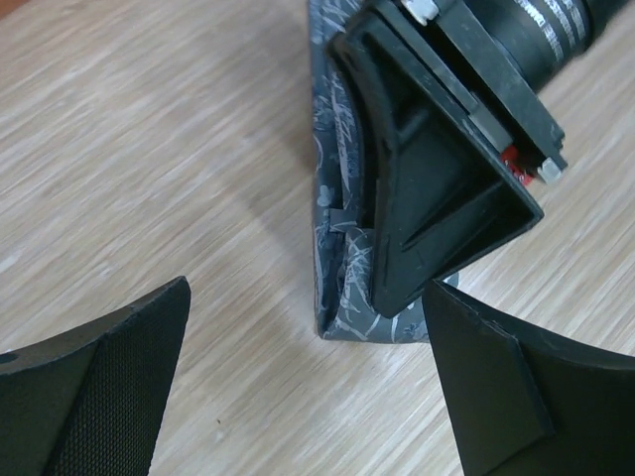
[request] Quick one: pixel (415, 437) or pixel (106, 330), which is farther out from the camera?
[reply] Pixel (415, 437).
[request] Depth to pixel (333, 90), please. (Unit: mm)
[reply] 232 mm.
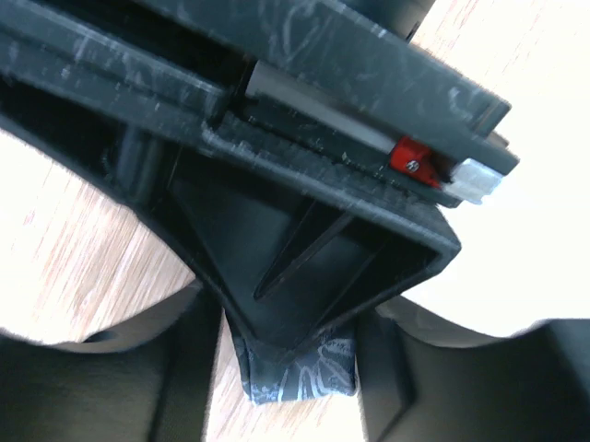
[request] Quick one: pixel (352, 381) or pixel (136, 180), which is farther out from the camera?
[reply] Pixel (352, 381).
[request] Depth to pixel (159, 150), please. (Unit: mm)
[reply] 65 mm.
